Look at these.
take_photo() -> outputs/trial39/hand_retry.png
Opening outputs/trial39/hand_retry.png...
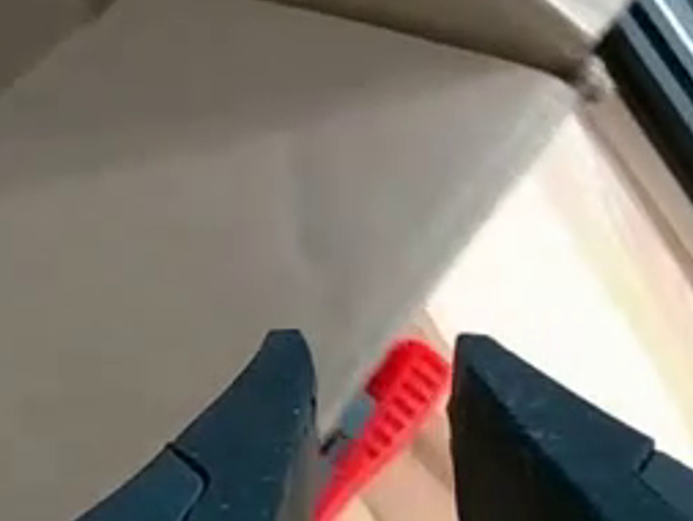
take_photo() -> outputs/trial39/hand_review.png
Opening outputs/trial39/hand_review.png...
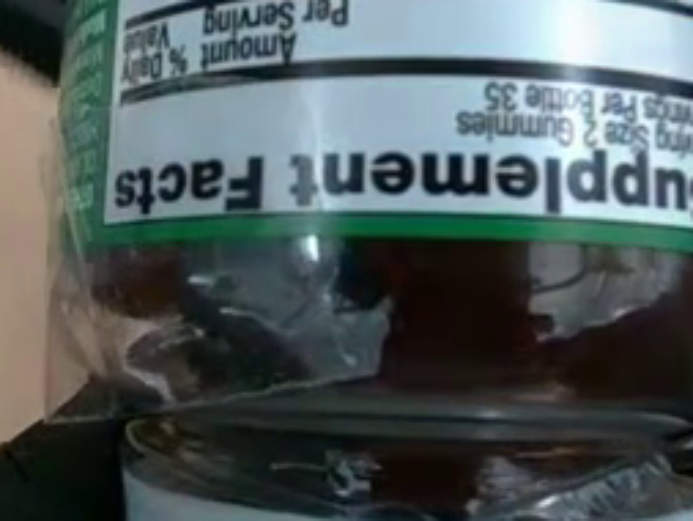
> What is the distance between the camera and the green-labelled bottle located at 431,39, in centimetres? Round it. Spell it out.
six centimetres
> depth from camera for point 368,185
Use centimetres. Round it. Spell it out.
six centimetres
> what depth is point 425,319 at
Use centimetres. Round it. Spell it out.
six centimetres
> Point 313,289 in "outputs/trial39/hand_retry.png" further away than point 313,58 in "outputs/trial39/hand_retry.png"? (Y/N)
N
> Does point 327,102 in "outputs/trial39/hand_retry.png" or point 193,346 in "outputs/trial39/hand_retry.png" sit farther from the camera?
point 327,102 in "outputs/trial39/hand_retry.png"
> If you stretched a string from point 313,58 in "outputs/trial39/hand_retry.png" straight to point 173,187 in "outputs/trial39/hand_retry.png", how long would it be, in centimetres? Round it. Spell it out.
four centimetres
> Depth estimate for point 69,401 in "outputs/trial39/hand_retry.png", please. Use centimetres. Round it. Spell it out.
fifteen centimetres
